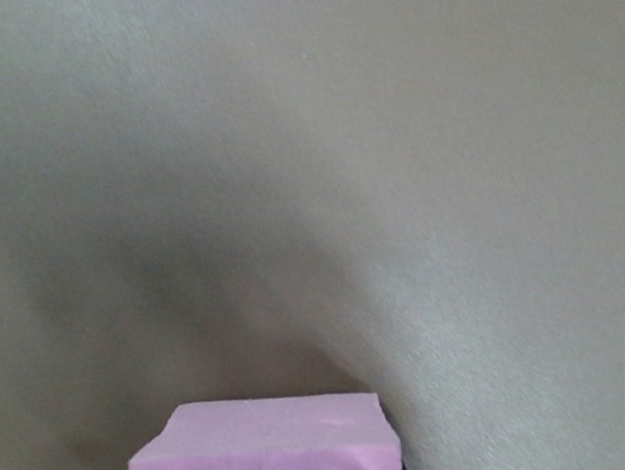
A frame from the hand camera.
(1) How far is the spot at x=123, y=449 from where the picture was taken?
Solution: Roughly 17 centimetres.
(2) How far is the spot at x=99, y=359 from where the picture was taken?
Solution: Roughly 18 centimetres.
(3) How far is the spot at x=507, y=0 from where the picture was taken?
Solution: Roughly 19 centimetres.
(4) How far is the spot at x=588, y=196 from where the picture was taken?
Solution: Roughly 18 centimetres.
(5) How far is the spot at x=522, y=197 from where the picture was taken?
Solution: Roughly 18 centimetres.
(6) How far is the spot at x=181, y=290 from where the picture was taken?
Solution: Roughly 18 centimetres.
